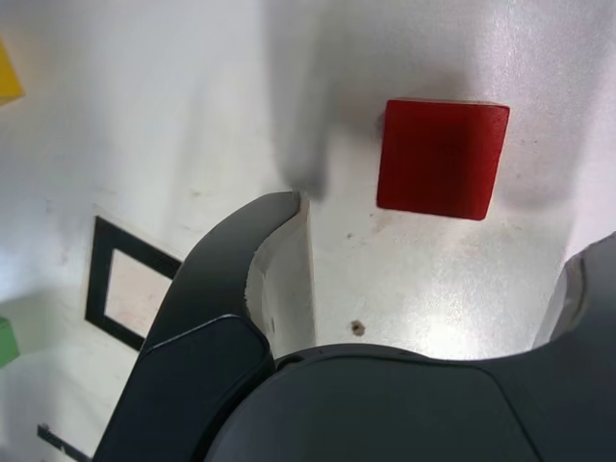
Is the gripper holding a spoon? No, there is no spoon in the gripper.
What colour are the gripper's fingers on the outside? The outsides of the gripper's fingers are black.
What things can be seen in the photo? Red block, parts of yellow and green objects, black square outline, gripper, white surface
Between pixel (460, 86) and the white table at (173, 116), what's the distance, in cm? 14.6cm
